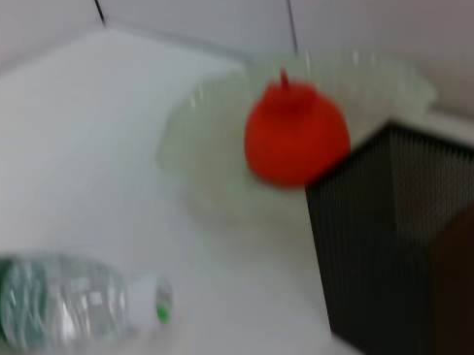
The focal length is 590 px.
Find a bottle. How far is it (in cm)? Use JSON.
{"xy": [48, 303], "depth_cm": 36.5}
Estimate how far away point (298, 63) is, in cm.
54.7
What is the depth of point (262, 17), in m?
0.63
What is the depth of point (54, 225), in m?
0.51
